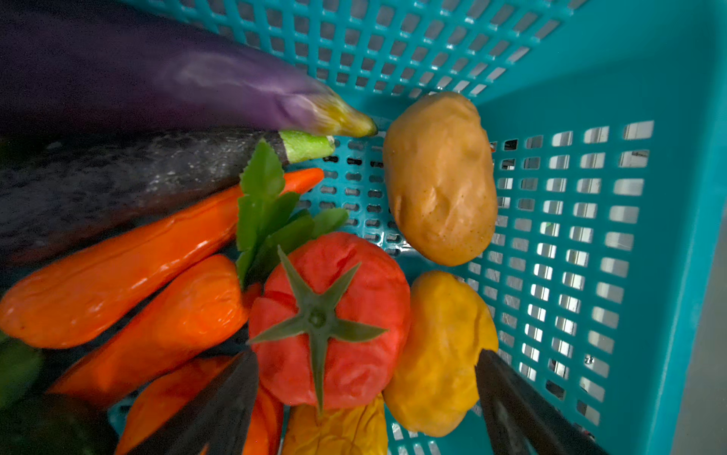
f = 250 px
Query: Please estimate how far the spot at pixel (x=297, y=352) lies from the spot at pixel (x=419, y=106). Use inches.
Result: About 4.6 inches, straight-line.
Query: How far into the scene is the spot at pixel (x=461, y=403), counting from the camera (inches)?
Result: About 5.2 inches from the camera.
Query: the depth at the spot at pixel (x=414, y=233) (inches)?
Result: Maybe 5.2 inches.
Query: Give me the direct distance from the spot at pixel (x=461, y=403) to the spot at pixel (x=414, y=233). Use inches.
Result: ~3.4 inches
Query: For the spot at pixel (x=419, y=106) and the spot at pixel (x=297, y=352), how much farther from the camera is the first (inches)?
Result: The spot at pixel (x=419, y=106) sits 1.0 inches further back.
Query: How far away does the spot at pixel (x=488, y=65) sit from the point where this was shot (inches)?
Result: Around 4.8 inches.
